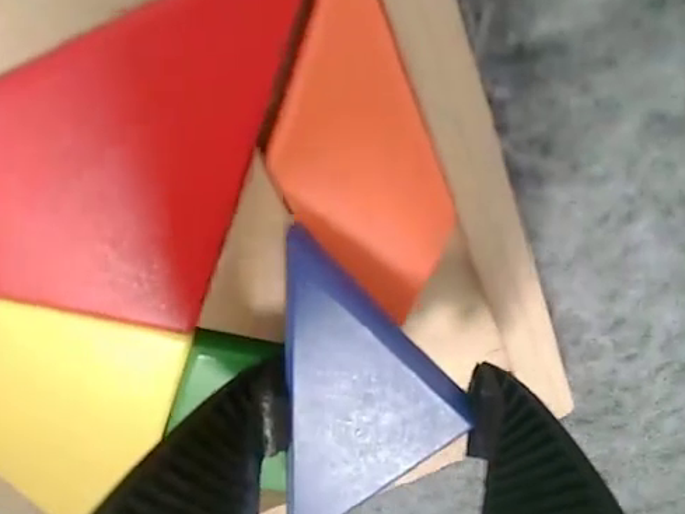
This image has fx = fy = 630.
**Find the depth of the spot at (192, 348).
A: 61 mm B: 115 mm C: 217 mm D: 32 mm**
B

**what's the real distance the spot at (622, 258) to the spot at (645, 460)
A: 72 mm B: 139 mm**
A

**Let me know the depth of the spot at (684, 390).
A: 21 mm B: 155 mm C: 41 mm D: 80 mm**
B

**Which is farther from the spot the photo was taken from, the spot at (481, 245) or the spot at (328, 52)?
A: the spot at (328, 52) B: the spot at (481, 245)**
B

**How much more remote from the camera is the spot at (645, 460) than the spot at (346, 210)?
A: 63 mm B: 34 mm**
A

